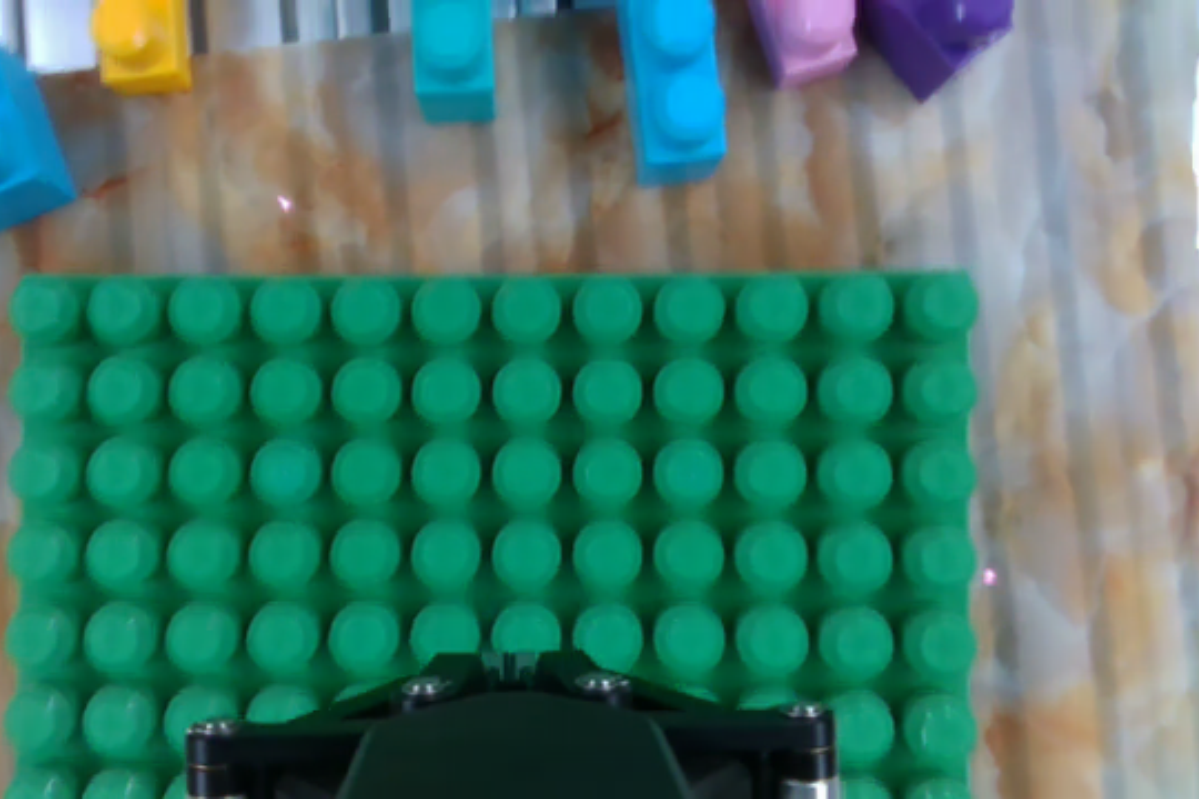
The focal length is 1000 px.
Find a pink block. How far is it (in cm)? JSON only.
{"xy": [802, 56], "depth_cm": 41.0}
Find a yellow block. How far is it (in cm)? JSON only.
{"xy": [149, 74], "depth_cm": 42.0}
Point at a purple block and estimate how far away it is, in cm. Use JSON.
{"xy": [949, 41], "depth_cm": 39.0}
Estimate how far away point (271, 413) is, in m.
0.394
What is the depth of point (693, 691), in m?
0.393
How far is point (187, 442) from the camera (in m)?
0.395
